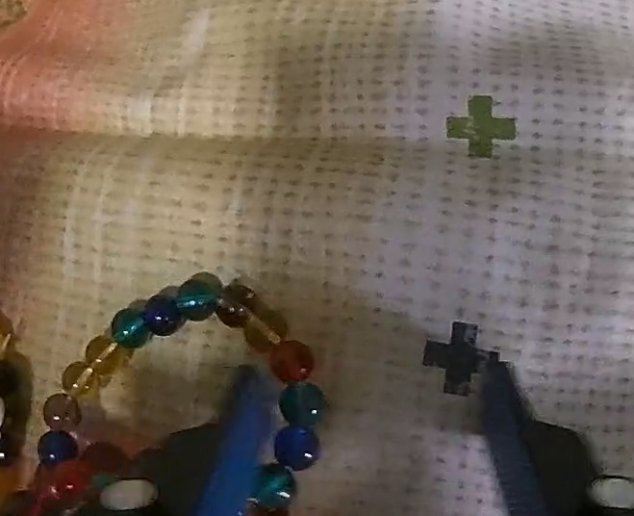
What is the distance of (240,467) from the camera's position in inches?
3.62

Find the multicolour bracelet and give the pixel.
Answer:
(191, 365)

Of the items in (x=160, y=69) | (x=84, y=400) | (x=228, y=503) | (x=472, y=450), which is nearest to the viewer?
(x=228, y=503)

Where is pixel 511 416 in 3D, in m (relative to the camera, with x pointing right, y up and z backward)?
(0.032, -0.027, -0.093)

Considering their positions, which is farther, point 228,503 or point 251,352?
point 251,352

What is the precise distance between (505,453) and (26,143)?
0.501 ft

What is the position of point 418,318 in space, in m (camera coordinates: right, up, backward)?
(0.021, -0.013, -0.124)

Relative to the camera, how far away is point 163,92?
0.518 ft

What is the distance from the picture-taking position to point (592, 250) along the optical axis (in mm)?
120

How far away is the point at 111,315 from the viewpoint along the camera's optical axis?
13.8 cm

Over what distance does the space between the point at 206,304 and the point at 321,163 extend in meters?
0.043

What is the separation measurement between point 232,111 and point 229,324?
57 millimetres

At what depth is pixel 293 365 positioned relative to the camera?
12.4cm

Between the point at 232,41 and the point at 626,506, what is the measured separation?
14.7cm

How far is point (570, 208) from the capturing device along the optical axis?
0.405 ft

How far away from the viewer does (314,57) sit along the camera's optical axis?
0.496 ft

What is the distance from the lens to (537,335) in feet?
0.383
